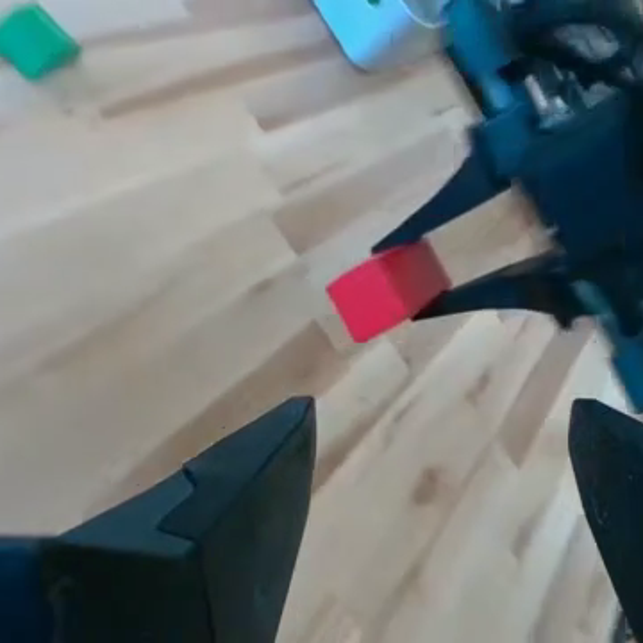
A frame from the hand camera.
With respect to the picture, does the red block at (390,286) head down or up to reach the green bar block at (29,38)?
up
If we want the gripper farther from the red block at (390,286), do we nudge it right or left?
right
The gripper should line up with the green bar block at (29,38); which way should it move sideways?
left
